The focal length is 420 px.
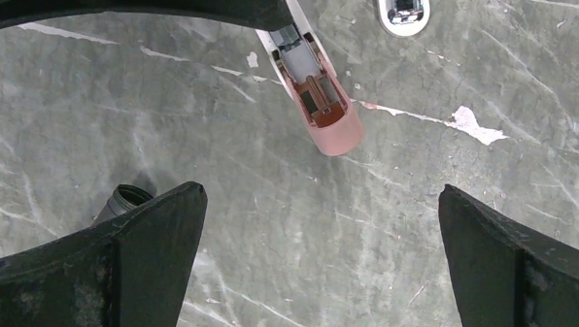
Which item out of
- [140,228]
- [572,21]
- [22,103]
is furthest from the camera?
[22,103]

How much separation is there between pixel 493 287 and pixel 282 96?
16.8cm

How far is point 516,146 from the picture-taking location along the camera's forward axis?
0.232 metres

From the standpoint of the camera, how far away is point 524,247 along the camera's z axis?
84 millimetres

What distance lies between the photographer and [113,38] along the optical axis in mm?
241

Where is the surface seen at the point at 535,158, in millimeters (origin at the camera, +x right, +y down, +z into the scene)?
(145, -3, 232)

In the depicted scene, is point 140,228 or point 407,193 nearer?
point 140,228

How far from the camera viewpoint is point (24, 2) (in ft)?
0.477

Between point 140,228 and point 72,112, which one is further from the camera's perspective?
point 72,112

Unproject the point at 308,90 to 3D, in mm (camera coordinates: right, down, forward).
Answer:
(9, -35, 200)

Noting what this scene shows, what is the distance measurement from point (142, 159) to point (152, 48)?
0.208ft

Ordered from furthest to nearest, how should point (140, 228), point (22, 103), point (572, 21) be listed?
point (22, 103) > point (572, 21) > point (140, 228)

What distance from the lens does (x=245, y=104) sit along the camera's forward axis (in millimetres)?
241

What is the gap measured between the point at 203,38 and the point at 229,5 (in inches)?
2.51

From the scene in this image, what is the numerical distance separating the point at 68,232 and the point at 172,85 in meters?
0.107

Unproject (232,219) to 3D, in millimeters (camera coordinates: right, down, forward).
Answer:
(-32, 33, 253)

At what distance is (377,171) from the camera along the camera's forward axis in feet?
0.792

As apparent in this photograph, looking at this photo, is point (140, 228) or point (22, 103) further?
point (22, 103)

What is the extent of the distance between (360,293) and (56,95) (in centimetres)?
21.0

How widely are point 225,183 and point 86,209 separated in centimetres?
8.2

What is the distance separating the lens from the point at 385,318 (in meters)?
0.256

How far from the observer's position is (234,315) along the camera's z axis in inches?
10.36

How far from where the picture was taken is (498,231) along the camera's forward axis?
94mm
